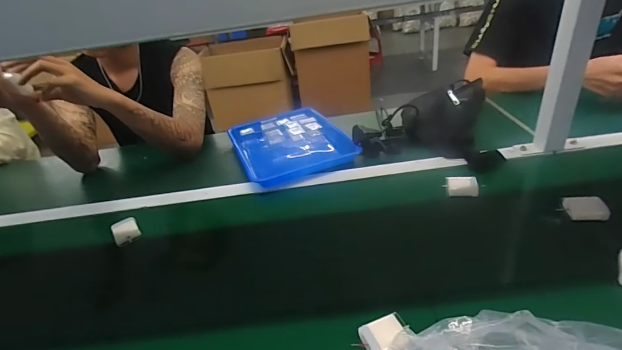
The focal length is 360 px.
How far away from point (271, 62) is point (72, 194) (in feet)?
5.447

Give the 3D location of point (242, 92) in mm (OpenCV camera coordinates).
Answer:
(-528, -634, 2740)

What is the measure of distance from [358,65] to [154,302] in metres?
2.246

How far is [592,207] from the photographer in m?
0.531

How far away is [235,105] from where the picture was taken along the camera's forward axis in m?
2.760

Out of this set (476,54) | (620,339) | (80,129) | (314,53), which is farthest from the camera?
(314,53)

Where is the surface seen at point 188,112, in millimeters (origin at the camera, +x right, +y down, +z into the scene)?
(-306, -156, 890)

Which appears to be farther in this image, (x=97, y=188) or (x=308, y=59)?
(x=308, y=59)

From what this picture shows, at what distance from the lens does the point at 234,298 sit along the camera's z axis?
86.9 cm

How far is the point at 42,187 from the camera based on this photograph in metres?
1.189

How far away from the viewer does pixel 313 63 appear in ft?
8.631

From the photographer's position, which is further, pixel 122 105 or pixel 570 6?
pixel 122 105

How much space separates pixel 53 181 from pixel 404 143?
3.850 feet

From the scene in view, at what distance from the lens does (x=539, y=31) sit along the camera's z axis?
931mm

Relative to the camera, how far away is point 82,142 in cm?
80.9

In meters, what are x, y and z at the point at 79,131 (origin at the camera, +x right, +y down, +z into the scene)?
(-0.569, -0.108, 0.875)

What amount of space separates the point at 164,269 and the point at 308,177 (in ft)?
1.293

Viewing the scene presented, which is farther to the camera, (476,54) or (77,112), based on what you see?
(476,54)

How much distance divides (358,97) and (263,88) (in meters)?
0.730

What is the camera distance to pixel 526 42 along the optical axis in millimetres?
968

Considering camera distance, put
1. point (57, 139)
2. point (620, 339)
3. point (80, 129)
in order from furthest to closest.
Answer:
point (80, 129) > point (57, 139) > point (620, 339)

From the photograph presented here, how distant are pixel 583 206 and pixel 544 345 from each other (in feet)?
0.920

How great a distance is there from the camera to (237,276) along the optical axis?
2.962 feet
